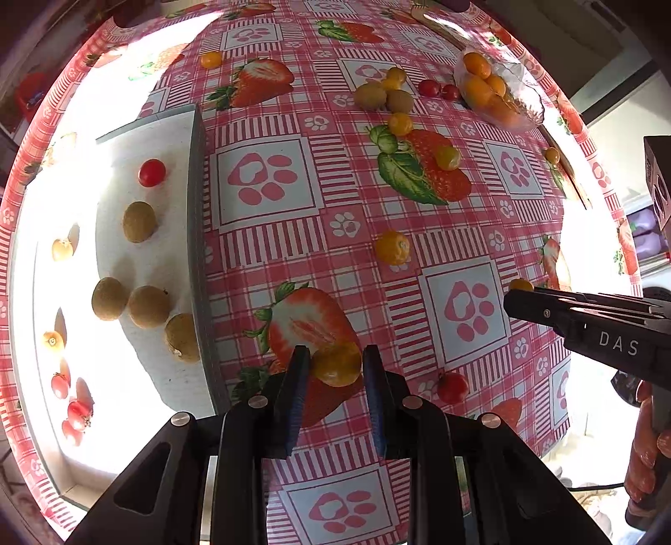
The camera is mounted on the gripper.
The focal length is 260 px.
(1) If the robot grabbed at the view's centre and missed the red tomato at [452, 387], on which side of the red tomato at [452, 387] did that attempt land, left or right?
1) right
2) left
Solution: 2
(2) If this image were rotated 180 degrees, on which side of the small orange fruit at [337, 364] would the red tomato at [452, 387] be, left or right?
1) left
2) right
Solution: 1
(3) Were the photo printed and hung upside down on a wall, which of the red tomato at [452, 387] or the loose orange fruit at [392, 247] would be seen nearer the floor?
1) the loose orange fruit
2) the red tomato
Solution: 1
